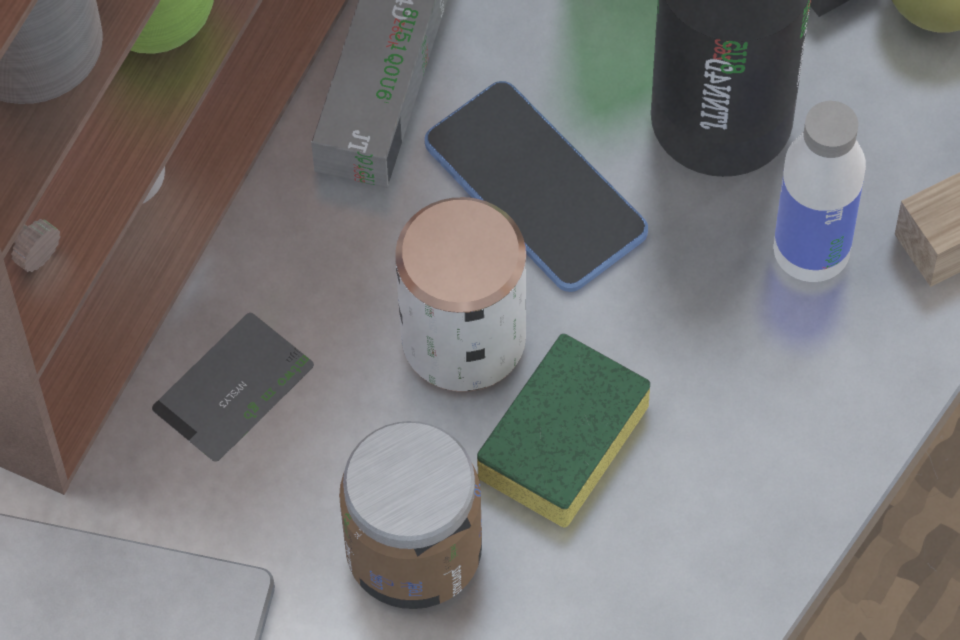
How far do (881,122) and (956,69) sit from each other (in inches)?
2.41

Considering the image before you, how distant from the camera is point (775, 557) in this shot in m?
1.934

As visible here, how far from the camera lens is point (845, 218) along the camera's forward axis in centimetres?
195.4

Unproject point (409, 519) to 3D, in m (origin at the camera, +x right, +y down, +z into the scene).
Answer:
(-0.039, 0.109, 1.841)

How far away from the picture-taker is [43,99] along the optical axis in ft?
5.732

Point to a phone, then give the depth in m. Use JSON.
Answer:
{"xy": [537, 184], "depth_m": 2.039}

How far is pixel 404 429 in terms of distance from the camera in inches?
73.45

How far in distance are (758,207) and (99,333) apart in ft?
1.325

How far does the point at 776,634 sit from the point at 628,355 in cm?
19.5

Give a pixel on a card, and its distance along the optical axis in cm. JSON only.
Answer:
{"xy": [232, 386], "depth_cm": 198.7}

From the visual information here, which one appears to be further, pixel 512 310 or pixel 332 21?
pixel 332 21

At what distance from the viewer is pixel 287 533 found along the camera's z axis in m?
1.945

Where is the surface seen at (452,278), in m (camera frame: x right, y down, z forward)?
(-0.015, -0.023, 1.895)

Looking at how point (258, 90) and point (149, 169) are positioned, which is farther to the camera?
point (258, 90)

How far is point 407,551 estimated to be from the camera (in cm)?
185.0

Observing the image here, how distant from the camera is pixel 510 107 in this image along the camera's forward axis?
2064mm

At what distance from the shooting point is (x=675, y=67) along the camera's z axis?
6.450 ft

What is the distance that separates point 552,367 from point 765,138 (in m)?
0.199
